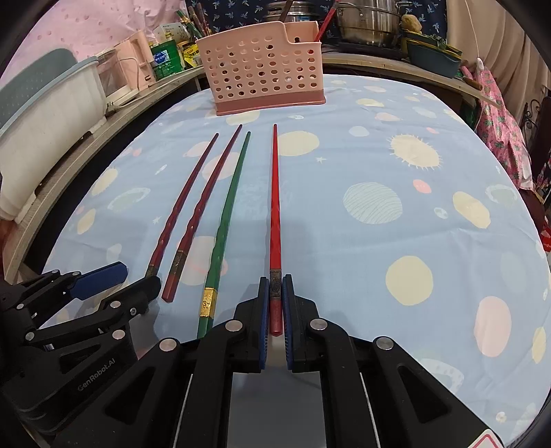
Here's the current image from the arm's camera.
### Estimate depth: the bright red chopstick at 274,206.
(1) 16.7 centimetres
(2) 30.2 centimetres
(3) 54.6 centimetres
(4) 98.7 centimetres
1

### depth of the spot at pixel 369,273
(1) 12.5 centimetres
(2) 6.8 centimetres
1

### The spot at pixel 347,101 or the spot at pixel 128,254, farther from camera?
(1) the spot at pixel 128,254
(2) the spot at pixel 347,101
2

### What's the depth to the spot at pixel 290,251?
(1) 24.5 centimetres
(2) 41.9 centimetres
(3) 8.4 centimetres
(4) 14.4 centimetres
4

### Estimate the camera's range to the spot at pixel 404,272.
(1) 12.0 centimetres
(2) 5.6 centimetres
1

### is the camera less than 5 centimetres away from the spot at pixel 432,297
(1) Yes
(2) No
2

### I'd like the distance from the camera to the spot at pixel 278,400.
(1) 8.8 centimetres
(2) 3.7 centimetres
(3) 5.7 centimetres
1

### need distance the spot at pixel 278,400 to the spot at pixel 432,297
(1) 7.1 centimetres
(2) 11.1 centimetres
2

